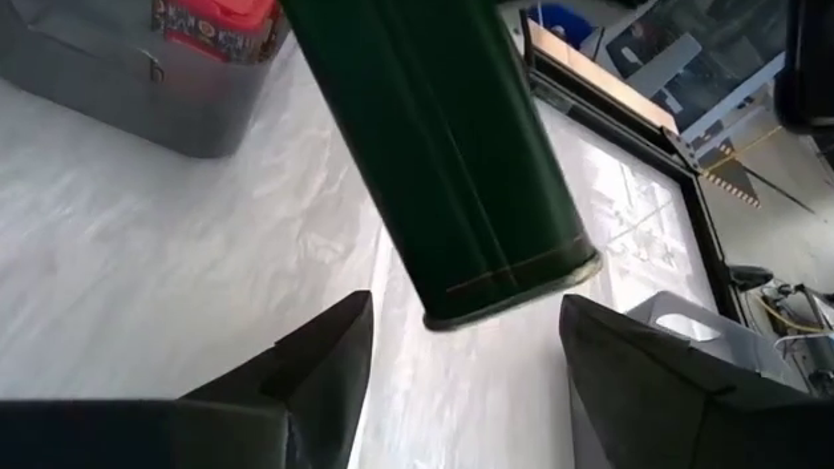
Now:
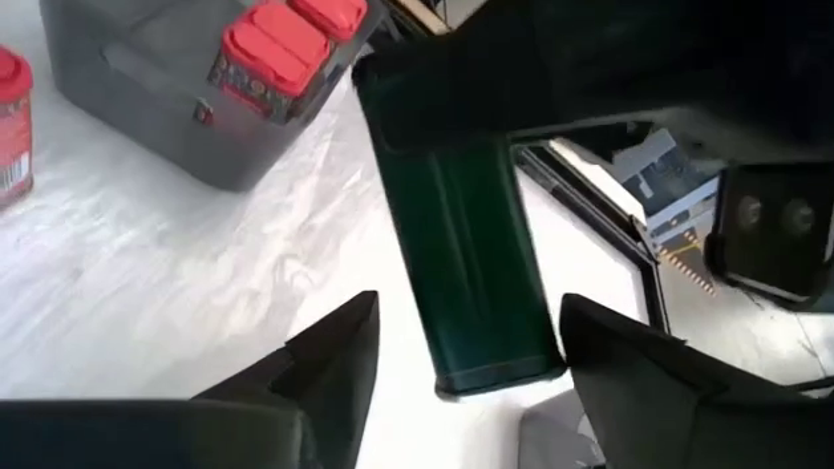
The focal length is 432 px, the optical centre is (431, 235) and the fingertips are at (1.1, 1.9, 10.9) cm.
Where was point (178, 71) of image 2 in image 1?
[113, 22]
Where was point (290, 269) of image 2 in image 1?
[307, 241]
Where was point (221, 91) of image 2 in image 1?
[166, 40]
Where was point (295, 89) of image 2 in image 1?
[250, 23]
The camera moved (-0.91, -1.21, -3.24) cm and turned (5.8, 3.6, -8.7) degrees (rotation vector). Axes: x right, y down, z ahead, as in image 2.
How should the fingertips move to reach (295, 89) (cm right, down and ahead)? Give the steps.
In image 1: (250, 23)
Lens distortion: small
Corrected for the turn = (250, 23) rotated by (-5.8, -3.6, 8.7) degrees = (257, 44)
Shift in y = 44 − 89 = -45 px
Pixels from centre = 44 − 235 = -191 px
Depth = (focal length × move down − pixels from centre × move ahead) ÷ shift = (432 × (-1.21) − (-191) × (-3.24)) ÷ (-45) = (-522.72 − 618.84) ÷ (-45) = -1141.56 ÷ (-45) = 25.4 cm
Right of the camera = (x − centre x) × depth ÷ focal length = (295 − 431) × 25.4 ÷ 432 = -8.0 cm
Down from the camera = (y − centre y) × depth ÷ focal length = (89 − 235) × 25.4 ÷ 432 = -8.6 cm
Offset = (right, down, depth) − fingertips = (-8.0, -8.6, 25.4) − (1.1, 1.9, 10.9) = (-9.1, -10.5, 14.5) cm
Between the fingers? no
